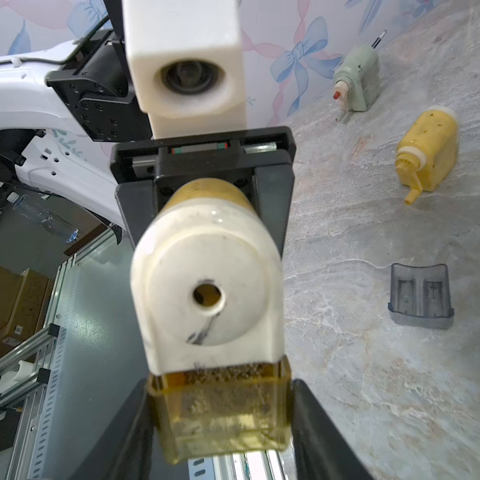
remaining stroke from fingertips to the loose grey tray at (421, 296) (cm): 19.7
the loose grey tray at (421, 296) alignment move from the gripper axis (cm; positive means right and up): 22.7, -11.0
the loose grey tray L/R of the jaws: right
